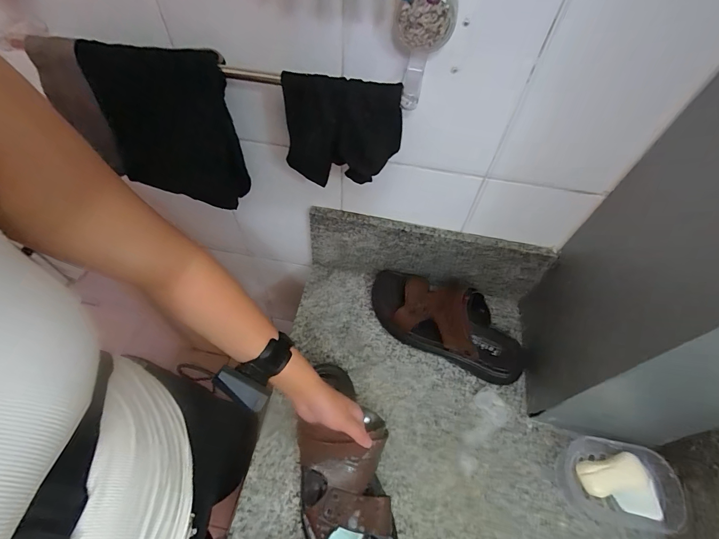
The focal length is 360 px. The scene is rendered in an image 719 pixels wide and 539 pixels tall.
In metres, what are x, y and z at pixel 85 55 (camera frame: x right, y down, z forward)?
(-0.293, -0.229, 0.380)

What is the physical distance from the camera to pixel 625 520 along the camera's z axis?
0.480 metres

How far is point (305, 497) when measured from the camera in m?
0.466

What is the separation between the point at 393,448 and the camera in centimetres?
53.6

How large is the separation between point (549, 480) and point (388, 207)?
474mm

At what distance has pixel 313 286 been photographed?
67.9cm

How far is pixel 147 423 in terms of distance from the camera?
0.335m

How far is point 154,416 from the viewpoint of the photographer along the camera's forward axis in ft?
1.134

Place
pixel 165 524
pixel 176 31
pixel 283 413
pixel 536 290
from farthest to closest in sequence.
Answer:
1. pixel 536 290
2. pixel 283 413
3. pixel 176 31
4. pixel 165 524

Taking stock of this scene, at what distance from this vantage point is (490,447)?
54.5 cm

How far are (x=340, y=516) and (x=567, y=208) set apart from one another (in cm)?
51.8

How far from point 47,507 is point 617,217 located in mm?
673

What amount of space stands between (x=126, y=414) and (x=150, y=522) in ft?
0.301

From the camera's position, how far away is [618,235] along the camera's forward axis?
20.23 inches

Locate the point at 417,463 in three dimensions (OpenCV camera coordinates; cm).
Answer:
(8.6, 28.7, 52.8)

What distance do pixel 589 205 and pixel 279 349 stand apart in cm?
46.7

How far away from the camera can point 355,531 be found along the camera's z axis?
1.438 feet

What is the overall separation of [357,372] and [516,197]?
36.7 centimetres

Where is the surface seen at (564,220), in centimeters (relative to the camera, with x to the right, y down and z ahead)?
(30.6, -7.4, 53.2)

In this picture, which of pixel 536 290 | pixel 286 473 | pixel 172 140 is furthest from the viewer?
pixel 536 290

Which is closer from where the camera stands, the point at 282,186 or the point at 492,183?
the point at 492,183

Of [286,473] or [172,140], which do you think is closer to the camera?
[172,140]
